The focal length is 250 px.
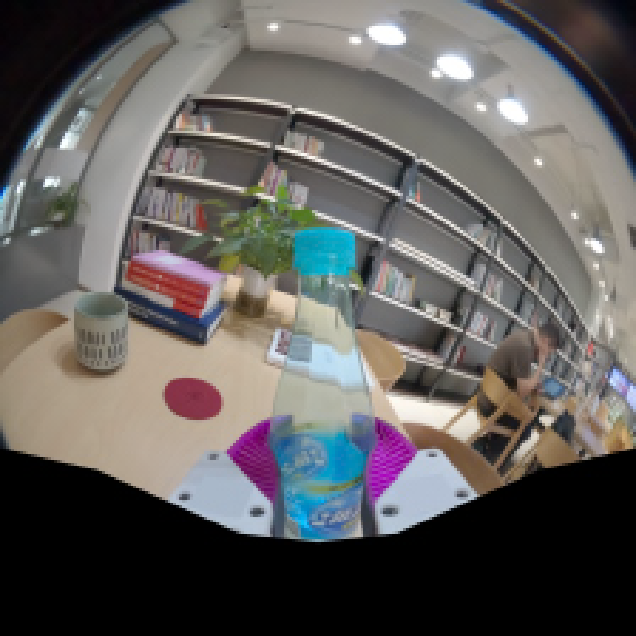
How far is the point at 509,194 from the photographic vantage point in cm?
205.5

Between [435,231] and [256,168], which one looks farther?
[435,231]

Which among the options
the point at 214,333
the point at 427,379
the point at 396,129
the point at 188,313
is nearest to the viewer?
the point at 188,313

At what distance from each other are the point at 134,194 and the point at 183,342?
205.2 centimetres

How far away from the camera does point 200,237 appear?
58.4cm

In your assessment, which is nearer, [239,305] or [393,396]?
[239,305]

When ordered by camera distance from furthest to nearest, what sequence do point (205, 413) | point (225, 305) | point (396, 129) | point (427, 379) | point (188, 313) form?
point (427, 379), point (396, 129), point (225, 305), point (188, 313), point (205, 413)

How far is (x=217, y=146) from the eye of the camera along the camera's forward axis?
1.707m

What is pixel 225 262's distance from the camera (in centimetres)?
77.5

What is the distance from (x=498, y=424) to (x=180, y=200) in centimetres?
297.4

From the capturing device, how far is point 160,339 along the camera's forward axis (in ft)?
1.298

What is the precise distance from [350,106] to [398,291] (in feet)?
6.171

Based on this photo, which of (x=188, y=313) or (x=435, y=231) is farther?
(x=435, y=231)

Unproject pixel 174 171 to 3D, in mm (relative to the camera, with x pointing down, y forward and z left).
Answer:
(-1256, 1581, 1247)

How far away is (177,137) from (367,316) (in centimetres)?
259.6

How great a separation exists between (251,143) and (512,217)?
2.999 metres

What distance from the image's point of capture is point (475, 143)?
1.843 meters

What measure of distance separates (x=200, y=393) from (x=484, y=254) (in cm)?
271.5

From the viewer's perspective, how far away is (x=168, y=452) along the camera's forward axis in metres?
0.203

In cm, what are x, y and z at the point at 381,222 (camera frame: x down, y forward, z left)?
(-83.4, 203.7, -55.5)

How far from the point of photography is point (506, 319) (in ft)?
8.069

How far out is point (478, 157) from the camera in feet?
6.240

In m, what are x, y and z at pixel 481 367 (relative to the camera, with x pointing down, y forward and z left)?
(0.651, 2.650, -2.092)
